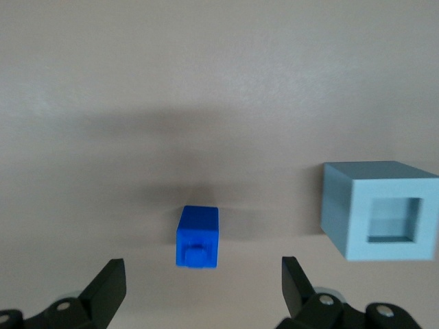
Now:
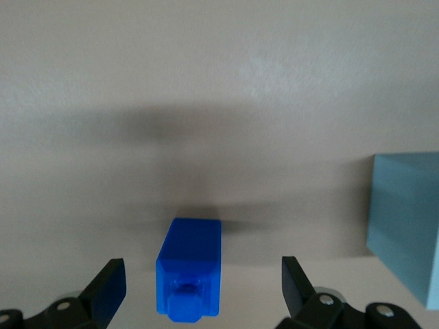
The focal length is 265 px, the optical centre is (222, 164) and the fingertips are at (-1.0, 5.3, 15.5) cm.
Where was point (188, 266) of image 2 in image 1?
[198, 232]
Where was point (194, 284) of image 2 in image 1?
[201, 244]
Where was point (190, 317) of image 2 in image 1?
[198, 264]
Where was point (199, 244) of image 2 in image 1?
[203, 220]
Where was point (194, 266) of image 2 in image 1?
[201, 233]
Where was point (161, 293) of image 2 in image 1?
[180, 249]
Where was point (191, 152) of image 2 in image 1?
[190, 148]
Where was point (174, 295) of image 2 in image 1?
[190, 248]
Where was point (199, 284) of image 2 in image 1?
[205, 244]
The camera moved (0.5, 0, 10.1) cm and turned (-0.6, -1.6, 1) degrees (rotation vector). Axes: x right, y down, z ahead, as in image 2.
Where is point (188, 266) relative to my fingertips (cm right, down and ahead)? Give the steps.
Same point in image 1: (198, 232)
Lens distortion: small
With the camera's turn undone = (198, 232) rotated by (0.6, 1.6, -1) degrees = (207, 229)
Disparity in y = 229 - 266 = -37 px
Pixels from centre = 229 - 164 = 65 px
Depth = (focal length * move down - pixels from centre * move ahead) / disparity = (265 * 0 - 65 * 10.1) / (-37) = (0 - 656.5) / (-37) = -656.5 / (-37) = 17.7 cm
Right of the camera = (x - centre x) * depth / focal length = (188 - 222) * 17.7 / 265 = -2.3 cm
Down from the camera = (y - centre y) * depth / focal length = (266 - 164) * 17.7 / 265 = 6.8 cm
From the fingertips = (right, down, depth) - fingertips = (-2.3, 6.8, 17.7) - (-1.0, 5.3, 15.5) = (-1.3, 1.5, 2.2) cm
Would the fingertips close on that exact spot? no
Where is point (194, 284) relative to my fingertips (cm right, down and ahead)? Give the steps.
Same point in image 1: (201, 244)
Lens distortion: small
With the camera's turn undone = (201, 244) rotated by (0.6, 1.6, -1) degrees = (210, 241)
Disparity in y = 241 - 284 = -43 px
Pixels from centre = 241 - 164 = 77 px
Depth = (focal length * move down - pixels from centre * move ahead) / disparity = (265 * 0 - 77 * 10.1) / (-43) = (0 - 777.7) / (-43) = -777.7 / (-43) = 18.1 cm
Right of the camera = (x - centre x) * depth / focal length = (194 - 222) * 18.1 / 265 = -1.9 cm
Down from the camera = (y - centre y) * depth / focal length = (284 - 164) * 18.1 / 265 = 8.2 cm
From the fingertips = (right, down, depth) - fingertips = (-1.9, 8.2, 18.1) - (-1.0, 5.3, 15.5) = (-0.9, 2.9, 2.6) cm
Would the fingertips close on that exact spot? no
